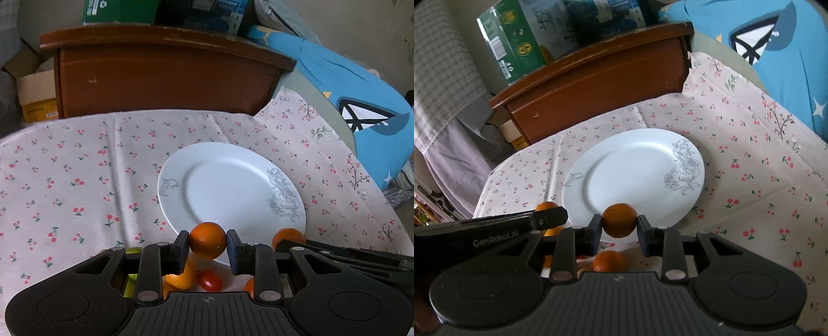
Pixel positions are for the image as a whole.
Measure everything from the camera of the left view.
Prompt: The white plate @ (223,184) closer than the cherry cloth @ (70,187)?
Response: no

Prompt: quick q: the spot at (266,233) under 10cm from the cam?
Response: no

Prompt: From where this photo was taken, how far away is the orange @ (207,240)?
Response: approximately 13.4cm

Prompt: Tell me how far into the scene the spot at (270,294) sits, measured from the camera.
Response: approximately 5.8cm

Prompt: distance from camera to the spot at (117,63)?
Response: approximately 29.0cm

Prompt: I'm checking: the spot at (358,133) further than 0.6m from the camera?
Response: no

